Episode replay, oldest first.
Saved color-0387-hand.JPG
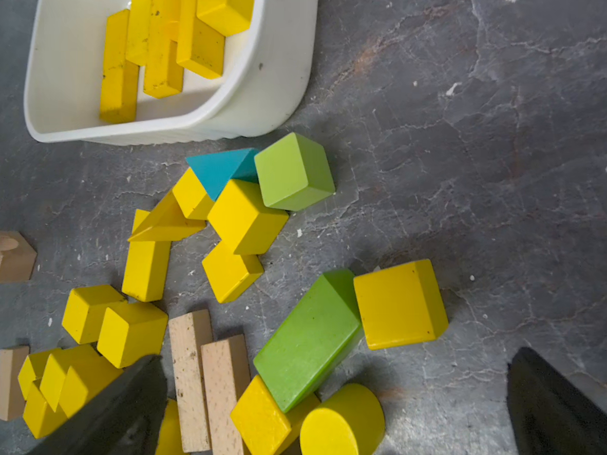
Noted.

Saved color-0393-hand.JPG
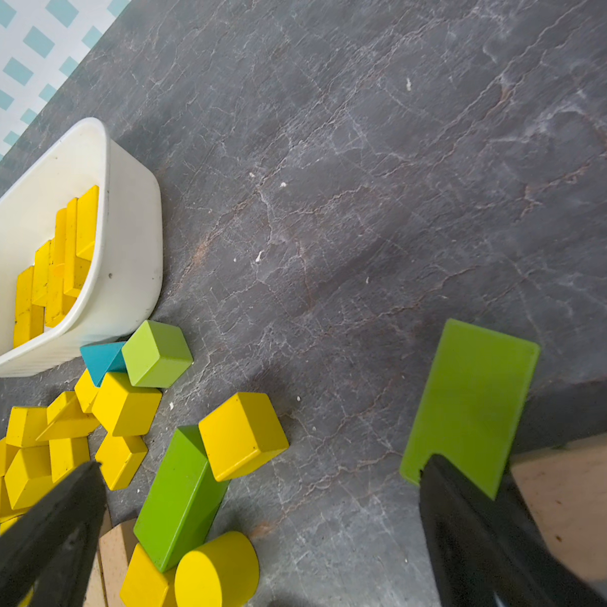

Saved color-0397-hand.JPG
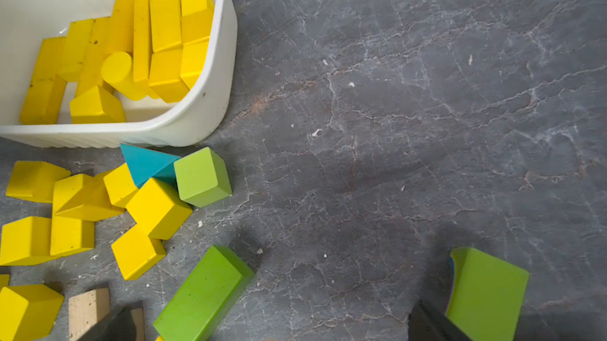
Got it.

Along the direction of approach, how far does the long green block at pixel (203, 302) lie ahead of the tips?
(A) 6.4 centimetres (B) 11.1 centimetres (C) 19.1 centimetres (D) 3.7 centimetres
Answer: (A)
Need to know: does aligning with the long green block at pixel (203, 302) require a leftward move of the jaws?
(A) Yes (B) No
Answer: (A)
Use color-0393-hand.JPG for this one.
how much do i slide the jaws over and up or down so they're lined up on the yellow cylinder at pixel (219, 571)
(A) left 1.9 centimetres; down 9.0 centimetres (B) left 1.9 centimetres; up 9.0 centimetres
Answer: (A)
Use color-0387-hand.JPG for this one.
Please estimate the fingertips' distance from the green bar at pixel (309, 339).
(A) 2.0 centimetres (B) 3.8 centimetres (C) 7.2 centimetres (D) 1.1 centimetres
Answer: (C)
